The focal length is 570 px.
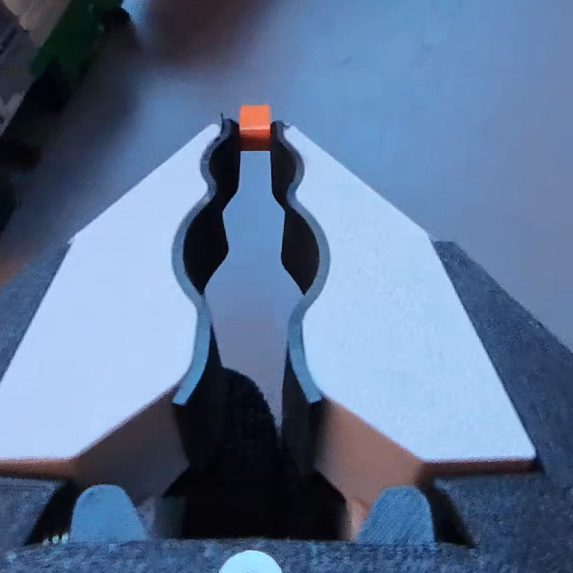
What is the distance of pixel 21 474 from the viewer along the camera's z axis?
0.217 ft

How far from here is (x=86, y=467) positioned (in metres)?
0.067

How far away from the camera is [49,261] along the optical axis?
91mm

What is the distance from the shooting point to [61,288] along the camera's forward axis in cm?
8.6

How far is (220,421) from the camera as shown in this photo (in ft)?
0.550

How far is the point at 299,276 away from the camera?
0.365 feet
